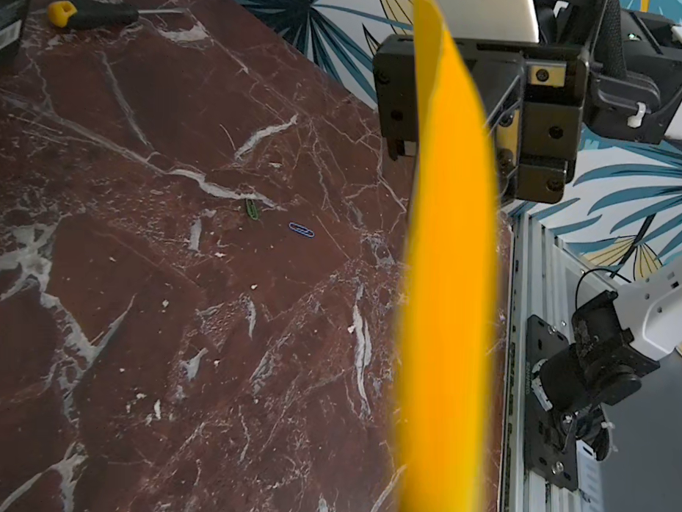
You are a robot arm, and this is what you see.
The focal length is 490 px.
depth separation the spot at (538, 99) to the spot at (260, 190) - 32.4cm
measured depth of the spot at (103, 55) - 53.3cm
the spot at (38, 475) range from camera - 34.2cm
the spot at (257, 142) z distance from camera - 57.7cm
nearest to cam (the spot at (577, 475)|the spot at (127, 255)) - the spot at (127, 255)
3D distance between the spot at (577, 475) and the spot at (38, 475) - 48.0cm
